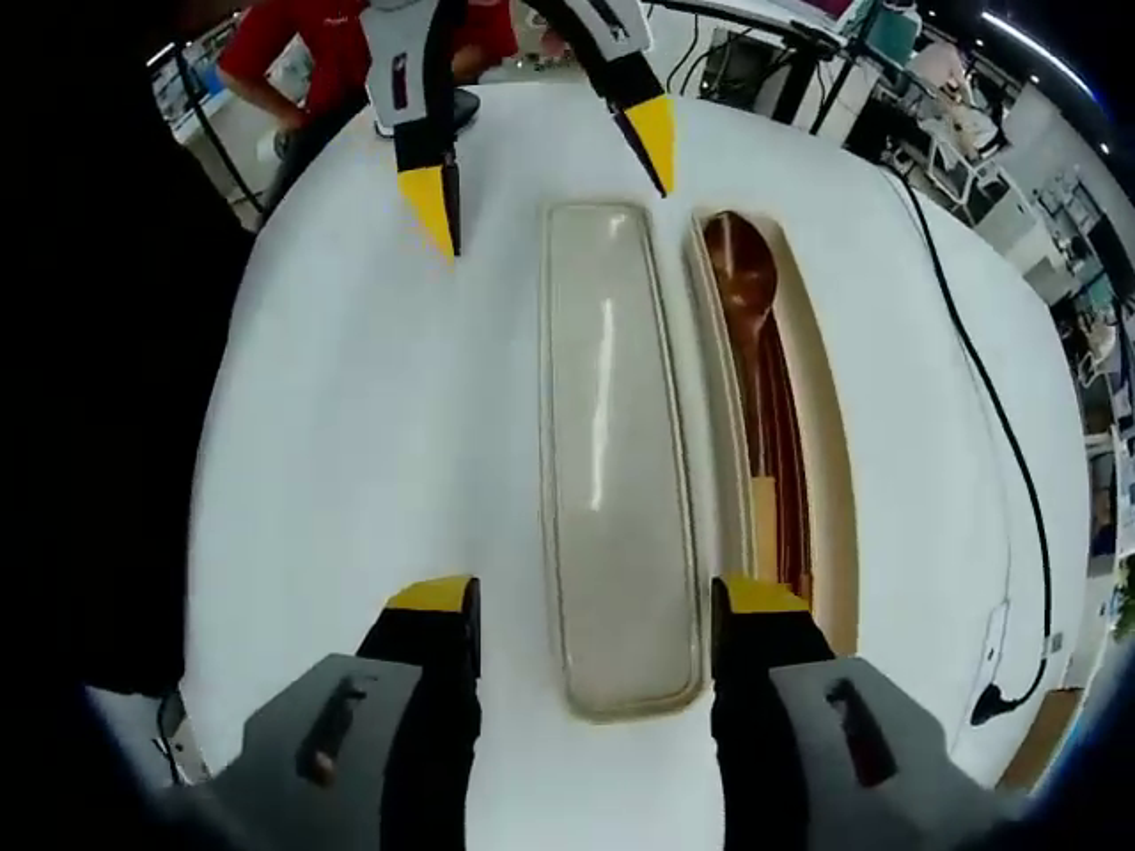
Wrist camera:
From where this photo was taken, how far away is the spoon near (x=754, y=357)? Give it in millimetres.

147

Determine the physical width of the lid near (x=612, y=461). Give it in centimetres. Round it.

5

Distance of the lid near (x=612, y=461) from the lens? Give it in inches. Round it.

6

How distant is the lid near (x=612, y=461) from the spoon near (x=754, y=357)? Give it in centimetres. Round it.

7

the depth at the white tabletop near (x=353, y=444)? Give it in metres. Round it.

0.14

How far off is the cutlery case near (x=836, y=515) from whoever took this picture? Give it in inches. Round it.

5

